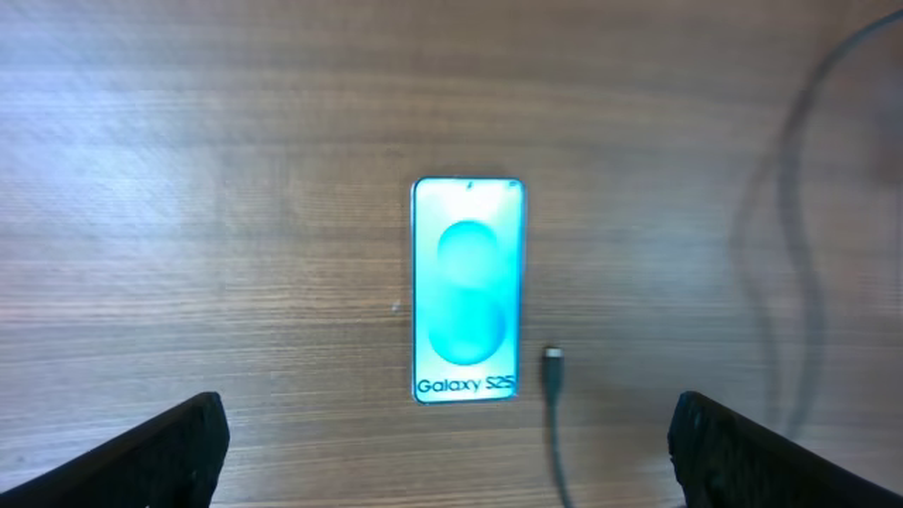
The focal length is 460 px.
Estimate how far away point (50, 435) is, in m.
0.267
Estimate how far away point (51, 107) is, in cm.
24.5
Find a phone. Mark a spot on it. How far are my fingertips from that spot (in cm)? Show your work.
Where the fingertips would meet: pixel (447, 418), depth ≈ 9.5 cm
Phone: pixel (469, 210), depth ≈ 28.3 cm
Ahead = object depth - fingertip depth = 28.3 - 9.5 = 18.8 cm
Right of the fingertips ≈ 1.1 cm
Down from the fingertips ≈ -6.2 cm
Straight-line distance = √(ahead² + right² + down²) = √(18.8² + 1.1² + (-6.2)²) = 19.8 cm
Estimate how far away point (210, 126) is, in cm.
26.0
